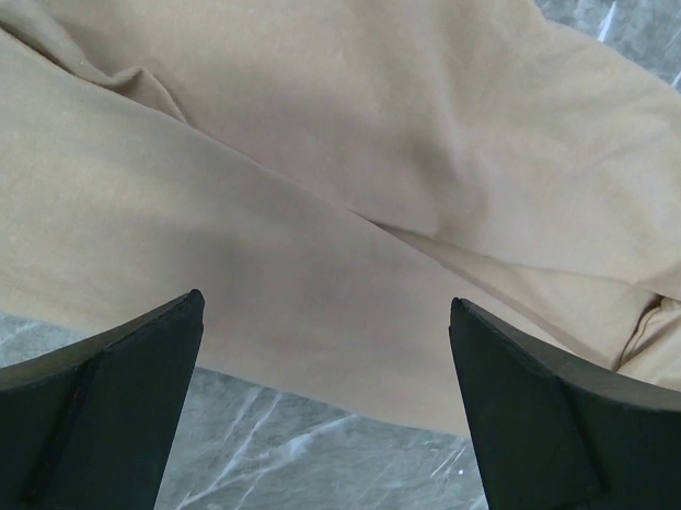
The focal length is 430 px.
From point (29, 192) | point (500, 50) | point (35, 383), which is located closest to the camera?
point (35, 383)

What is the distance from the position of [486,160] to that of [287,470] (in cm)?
20.0

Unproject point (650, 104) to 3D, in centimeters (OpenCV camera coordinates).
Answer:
(17.4, -8.4, 23.6)

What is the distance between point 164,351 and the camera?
118mm

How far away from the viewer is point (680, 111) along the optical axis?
244 millimetres

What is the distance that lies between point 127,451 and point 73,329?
0.107 meters

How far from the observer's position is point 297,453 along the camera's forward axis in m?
0.238

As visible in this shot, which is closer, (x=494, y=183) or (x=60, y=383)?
(x=60, y=383)

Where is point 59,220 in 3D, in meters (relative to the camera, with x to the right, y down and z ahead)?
(-0.111, -0.014, 0.168)

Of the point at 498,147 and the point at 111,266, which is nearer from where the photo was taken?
the point at 111,266

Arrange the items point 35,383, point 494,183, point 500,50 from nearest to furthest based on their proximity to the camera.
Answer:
point 35,383
point 500,50
point 494,183

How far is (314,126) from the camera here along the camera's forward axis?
18.6 cm

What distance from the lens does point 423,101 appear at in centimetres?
19.7

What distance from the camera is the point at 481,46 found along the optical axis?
7.75 inches

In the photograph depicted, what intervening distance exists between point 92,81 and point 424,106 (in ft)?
0.449

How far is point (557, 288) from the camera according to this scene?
0.257 meters

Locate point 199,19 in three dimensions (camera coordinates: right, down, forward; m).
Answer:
(-0.053, -0.089, 0.161)

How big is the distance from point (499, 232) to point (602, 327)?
112 mm

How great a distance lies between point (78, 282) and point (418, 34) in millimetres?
180

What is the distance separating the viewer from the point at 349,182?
199 mm

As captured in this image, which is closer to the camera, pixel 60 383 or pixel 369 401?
pixel 60 383

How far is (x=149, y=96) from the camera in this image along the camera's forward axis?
16.4cm

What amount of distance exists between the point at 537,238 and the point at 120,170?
0.212 metres
